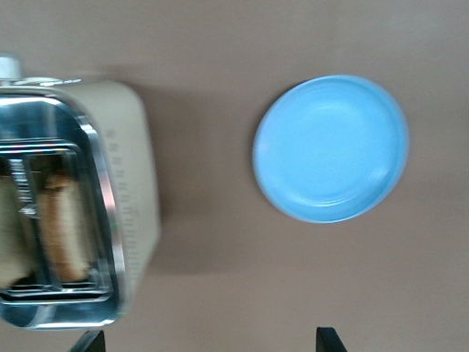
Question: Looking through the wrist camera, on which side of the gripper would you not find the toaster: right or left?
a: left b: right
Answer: b: right

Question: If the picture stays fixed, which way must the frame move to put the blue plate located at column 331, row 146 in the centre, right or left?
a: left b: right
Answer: b: right

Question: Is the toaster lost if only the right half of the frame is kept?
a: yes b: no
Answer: a: yes

